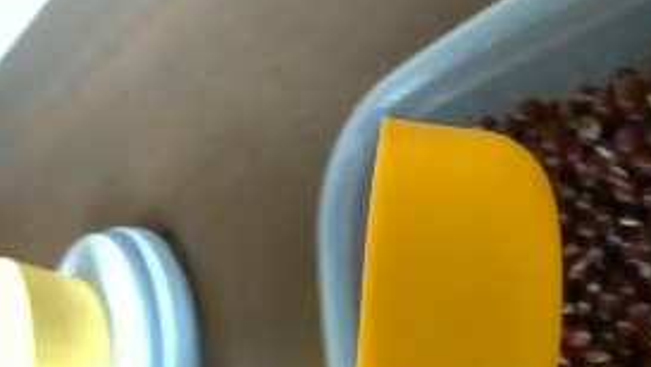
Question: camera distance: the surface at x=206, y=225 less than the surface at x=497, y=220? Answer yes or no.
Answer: No.

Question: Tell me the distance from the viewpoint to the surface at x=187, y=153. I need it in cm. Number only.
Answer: 44.9

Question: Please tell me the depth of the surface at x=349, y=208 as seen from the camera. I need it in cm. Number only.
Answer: 20.9

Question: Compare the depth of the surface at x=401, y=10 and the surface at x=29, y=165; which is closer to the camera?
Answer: surface at x=401, y=10

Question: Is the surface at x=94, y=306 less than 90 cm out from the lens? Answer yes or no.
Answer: Yes.

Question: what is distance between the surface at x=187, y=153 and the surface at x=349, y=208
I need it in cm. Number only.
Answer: 25.5

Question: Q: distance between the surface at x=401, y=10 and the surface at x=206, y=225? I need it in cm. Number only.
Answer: 17.3

